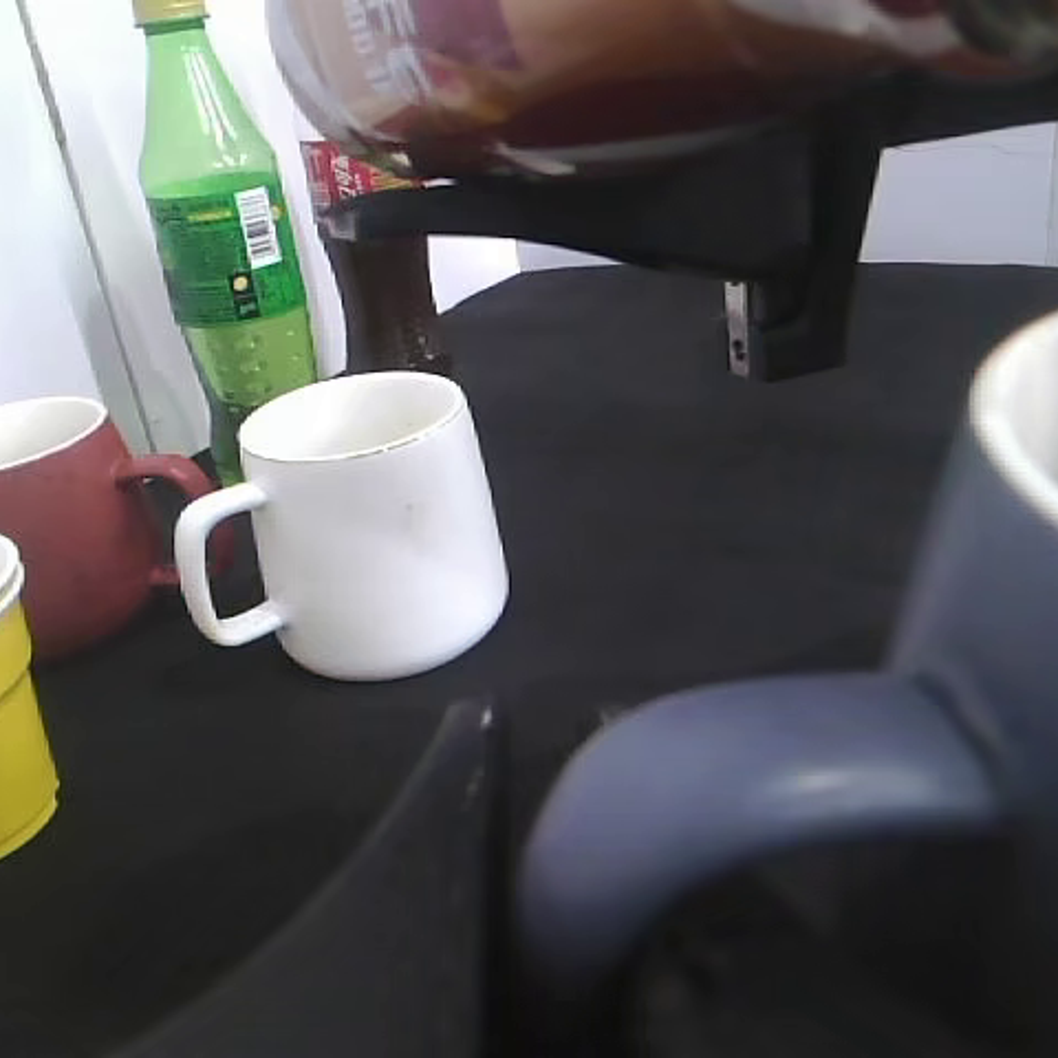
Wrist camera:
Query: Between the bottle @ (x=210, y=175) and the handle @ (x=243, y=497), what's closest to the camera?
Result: the handle
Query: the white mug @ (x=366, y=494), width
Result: 4.3 inches
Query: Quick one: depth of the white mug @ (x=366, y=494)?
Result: 14.1 inches
